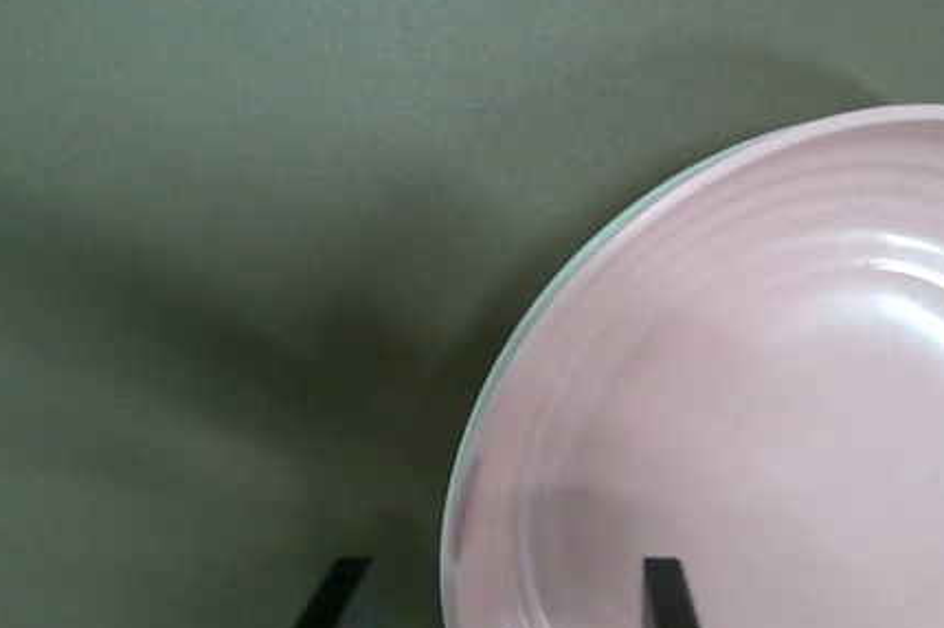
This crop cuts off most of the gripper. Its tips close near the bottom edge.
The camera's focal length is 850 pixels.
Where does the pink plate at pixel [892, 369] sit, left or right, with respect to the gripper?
right
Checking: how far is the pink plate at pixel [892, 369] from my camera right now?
213 millimeters
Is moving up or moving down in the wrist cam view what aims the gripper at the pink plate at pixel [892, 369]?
up
